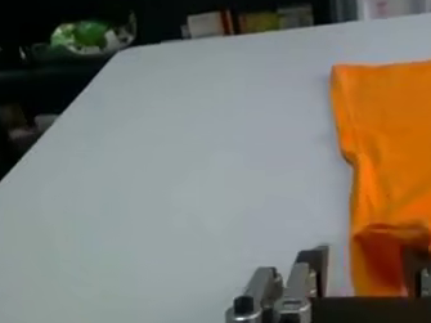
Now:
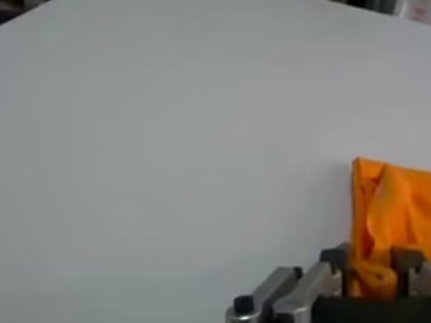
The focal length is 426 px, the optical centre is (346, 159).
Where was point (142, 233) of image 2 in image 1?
[193, 247]
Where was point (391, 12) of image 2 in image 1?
[356, 16]
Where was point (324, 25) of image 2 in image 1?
[289, 51]
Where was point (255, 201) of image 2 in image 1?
[267, 202]
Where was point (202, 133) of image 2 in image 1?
[215, 168]
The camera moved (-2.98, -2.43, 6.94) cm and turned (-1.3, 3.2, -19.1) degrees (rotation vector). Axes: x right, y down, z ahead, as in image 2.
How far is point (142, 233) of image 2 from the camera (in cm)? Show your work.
In image 1: (193, 247)
Lens distortion: small
Corrected for the turn = (193, 247) rotated by (1.3, -3.2, 19.1) degrees = (147, 179)
Parallax in y = 179 - 233 = -54 px
Pixels from centre = 179 - 159 = 20 px
Depth = (focal length · move down - pixels from centre · move ahead) / parallax = (426 · (-2.43) - 20 · 6.94) / (-54) = (-1035.18 - 138.8) / (-54) = -1173.98 / (-54) = 21.7 cm
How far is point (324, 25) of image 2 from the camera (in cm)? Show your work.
In image 1: (289, 51)
Lens distortion: small
Corrected for the turn = (289, 51) rotated by (1.3, -3.2, 19.1) degrees = (305, 23)
Parallax in x = 305 - 324 = -19 px
Pixels from centre = 305 - 346 = -41 px
Depth = (focal length · move right - pixels from centre · move ahead) / parallax = (426 · (-2.98) - (-41) · 6.94) / (-19) = (-1269.48 - (-284.54)) / (-19) = -984.94 / (-19) = 51.8 cm
